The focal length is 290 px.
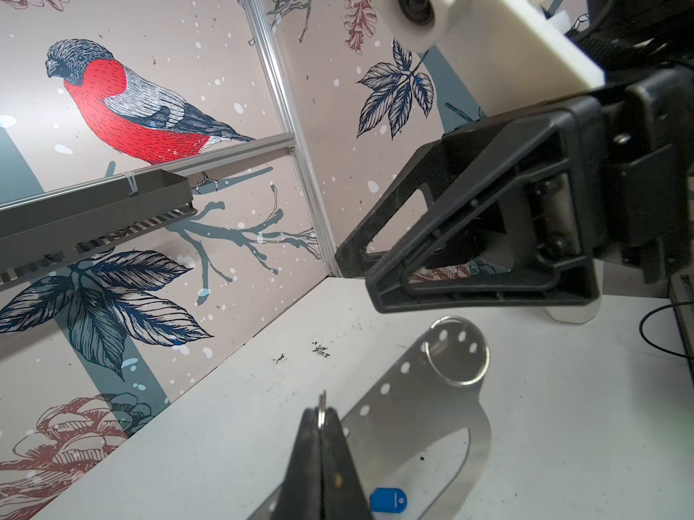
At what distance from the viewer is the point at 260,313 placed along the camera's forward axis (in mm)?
788

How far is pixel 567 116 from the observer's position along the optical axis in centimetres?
10.0

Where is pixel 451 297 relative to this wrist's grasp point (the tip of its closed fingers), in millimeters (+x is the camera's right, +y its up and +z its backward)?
(52, 35, -28)

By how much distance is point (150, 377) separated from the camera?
57.8 centimetres

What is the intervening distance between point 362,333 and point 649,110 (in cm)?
55.6

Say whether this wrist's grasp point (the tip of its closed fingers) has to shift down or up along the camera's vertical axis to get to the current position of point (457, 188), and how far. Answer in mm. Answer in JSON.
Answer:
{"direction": "up", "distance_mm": 74}

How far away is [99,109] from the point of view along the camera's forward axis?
1.679 feet

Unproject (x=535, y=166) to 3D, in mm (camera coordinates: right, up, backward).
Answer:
(65, 31, -109)

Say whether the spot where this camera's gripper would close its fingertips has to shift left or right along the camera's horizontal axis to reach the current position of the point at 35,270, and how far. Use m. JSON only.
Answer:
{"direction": "left", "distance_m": 0.401}

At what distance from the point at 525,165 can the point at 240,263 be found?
72.3 cm

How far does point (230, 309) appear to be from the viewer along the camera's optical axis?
0.721 metres

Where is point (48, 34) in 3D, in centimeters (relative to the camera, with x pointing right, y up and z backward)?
(-52.7, 37.2, -45.4)

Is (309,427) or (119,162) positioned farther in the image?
(119,162)

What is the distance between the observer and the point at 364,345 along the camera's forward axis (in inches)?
22.99

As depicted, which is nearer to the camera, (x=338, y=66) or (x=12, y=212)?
(x=12, y=212)

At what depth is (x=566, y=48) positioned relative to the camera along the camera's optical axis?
11.1 centimetres

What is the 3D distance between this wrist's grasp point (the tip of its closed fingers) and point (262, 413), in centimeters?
45.7

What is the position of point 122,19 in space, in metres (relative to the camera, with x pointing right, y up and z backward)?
(-0.456, 0.455, -0.537)

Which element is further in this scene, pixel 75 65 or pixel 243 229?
pixel 243 229

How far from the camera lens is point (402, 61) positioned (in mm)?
599

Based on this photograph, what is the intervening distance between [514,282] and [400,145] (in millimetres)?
614

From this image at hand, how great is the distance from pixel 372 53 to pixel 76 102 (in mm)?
585

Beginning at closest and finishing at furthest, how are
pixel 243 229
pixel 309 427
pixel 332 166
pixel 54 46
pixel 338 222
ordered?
pixel 309 427
pixel 54 46
pixel 243 229
pixel 332 166
pixel 338 222

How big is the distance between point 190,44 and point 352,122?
1.364 feet

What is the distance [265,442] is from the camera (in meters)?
0.435

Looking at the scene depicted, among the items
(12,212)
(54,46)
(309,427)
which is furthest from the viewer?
(54,46)

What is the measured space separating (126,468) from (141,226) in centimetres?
37.3
